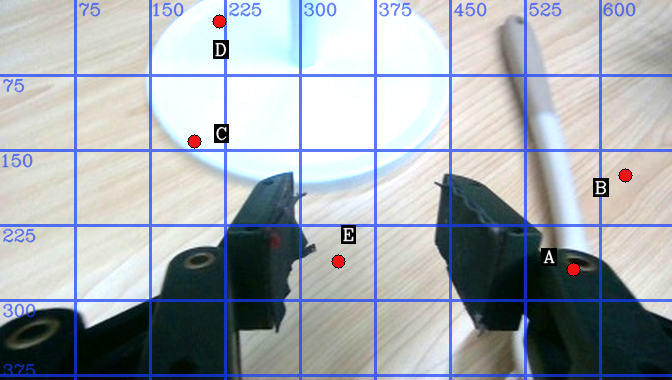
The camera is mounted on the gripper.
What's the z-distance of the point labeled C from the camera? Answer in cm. 21
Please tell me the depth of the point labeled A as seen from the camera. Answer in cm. 7
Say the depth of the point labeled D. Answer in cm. 27
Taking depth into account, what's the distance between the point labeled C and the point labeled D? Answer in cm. 12
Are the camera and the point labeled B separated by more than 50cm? no
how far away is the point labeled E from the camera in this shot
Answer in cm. 18
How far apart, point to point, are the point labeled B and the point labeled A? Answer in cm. 21
